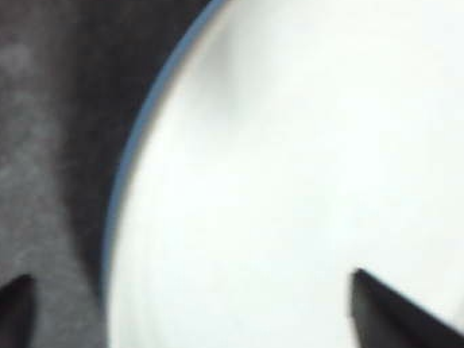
(1) I need to center on the white plate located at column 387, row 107. Shift left or right?
Solution: Right
(2) How far must I push the gripper forward so the fingertips line up with the white plate in cm?
Solution: 8.1 centimetres
(3) How much should the hand move up or down, in its own frame, to line up with the white plate in cm?
Solution: Up by 1.3 centimetres
